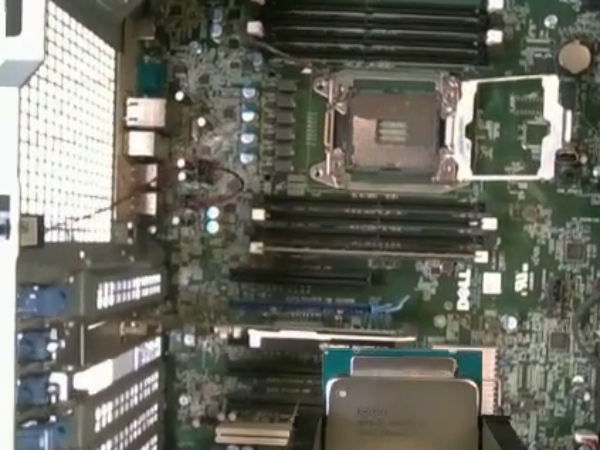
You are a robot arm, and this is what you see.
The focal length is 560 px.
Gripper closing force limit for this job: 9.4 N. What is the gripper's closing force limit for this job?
9.4 N

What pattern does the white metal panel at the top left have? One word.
Grid

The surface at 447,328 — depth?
about 0.355 meters

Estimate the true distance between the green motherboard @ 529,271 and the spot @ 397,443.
about 0.237 meters

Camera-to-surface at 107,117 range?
about 0.333 meters

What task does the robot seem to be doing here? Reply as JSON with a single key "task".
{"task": "installing a processor into a computer motherboard socket"}

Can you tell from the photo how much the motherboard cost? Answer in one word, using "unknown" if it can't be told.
Unknown

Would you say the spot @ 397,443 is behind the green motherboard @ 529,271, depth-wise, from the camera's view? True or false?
false

